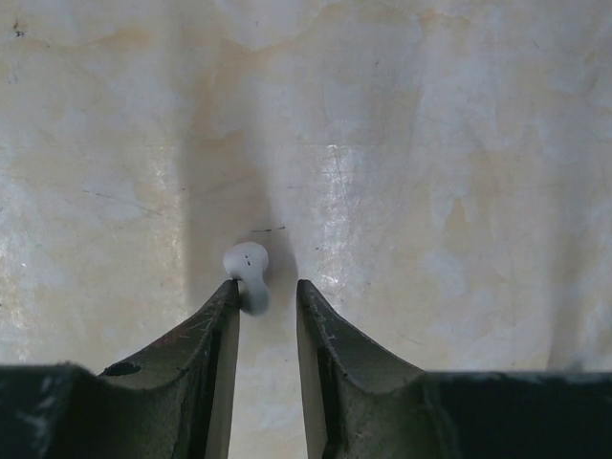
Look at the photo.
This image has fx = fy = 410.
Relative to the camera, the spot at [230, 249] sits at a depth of 15.2 centimetres.
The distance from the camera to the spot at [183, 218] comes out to 14.6 centimetres.
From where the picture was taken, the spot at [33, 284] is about 14.3 centimetres away.
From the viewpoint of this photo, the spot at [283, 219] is 15.2 centimetres away.
